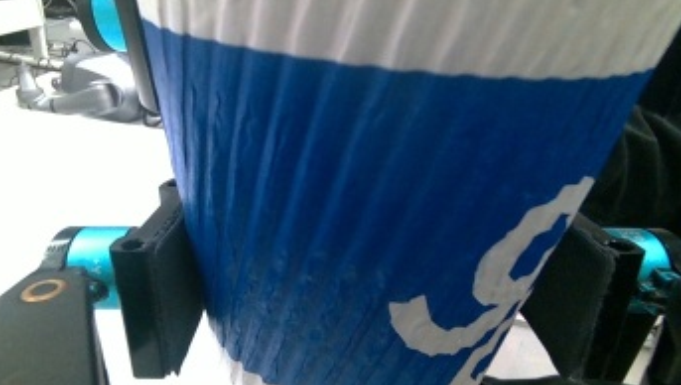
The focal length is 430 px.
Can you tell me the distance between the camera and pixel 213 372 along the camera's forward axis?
0.815ft

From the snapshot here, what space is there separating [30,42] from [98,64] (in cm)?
92.1

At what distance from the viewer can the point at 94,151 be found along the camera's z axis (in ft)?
1.443

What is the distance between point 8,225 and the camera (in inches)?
12.59

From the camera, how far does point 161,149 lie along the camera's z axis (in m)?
0.469

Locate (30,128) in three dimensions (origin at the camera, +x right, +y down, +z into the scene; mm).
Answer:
(-348, -73, 462)

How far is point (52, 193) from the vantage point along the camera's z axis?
0.364m

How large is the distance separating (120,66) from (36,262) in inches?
71.91

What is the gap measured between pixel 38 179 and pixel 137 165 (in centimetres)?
8.8

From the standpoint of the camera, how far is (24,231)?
1.042 feet

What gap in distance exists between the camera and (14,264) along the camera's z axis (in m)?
0.287

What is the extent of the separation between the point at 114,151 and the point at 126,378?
28.7cm

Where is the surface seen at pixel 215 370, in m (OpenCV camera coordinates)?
(-0.074, 0.105, 0.251)

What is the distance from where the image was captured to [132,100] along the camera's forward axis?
1779 mm

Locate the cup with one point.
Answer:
(372, 185)
